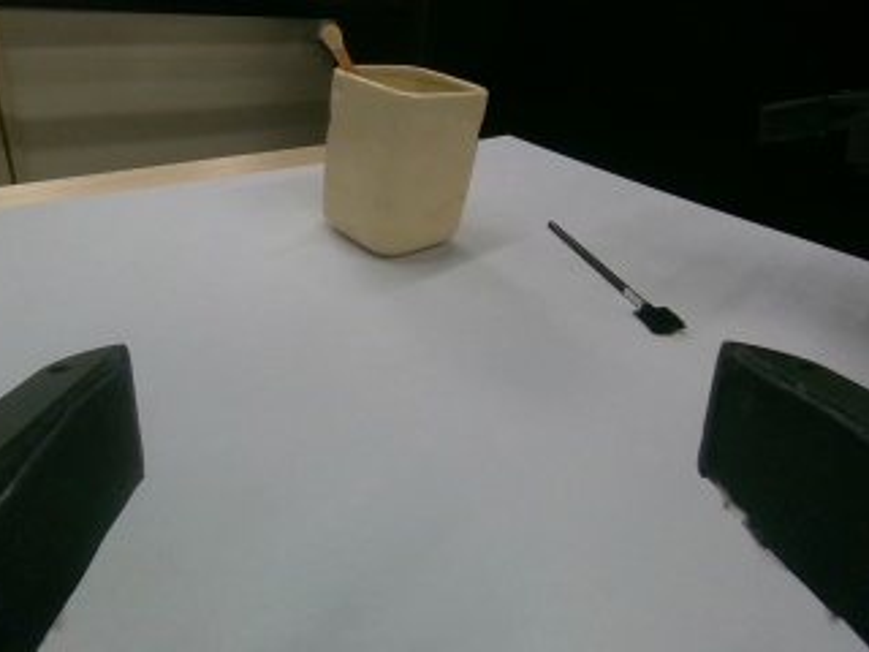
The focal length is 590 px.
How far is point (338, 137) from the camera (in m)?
0.386
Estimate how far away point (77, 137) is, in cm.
142.9
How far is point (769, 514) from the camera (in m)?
0.070
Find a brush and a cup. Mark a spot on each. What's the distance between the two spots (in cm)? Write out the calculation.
Brush: at (663, 321), depth ≈ 36.8 cm
Cup: at (405, 112), depth ≈ 34.7 cm
Gap across the image ≈ 20.5 cm
Depth gap = 36.8 − 34.7 = 2.1 cm
Total distance = √(gap across the image² + depth gap²) = √(20.5² + 2.1²) = 20.6 cm
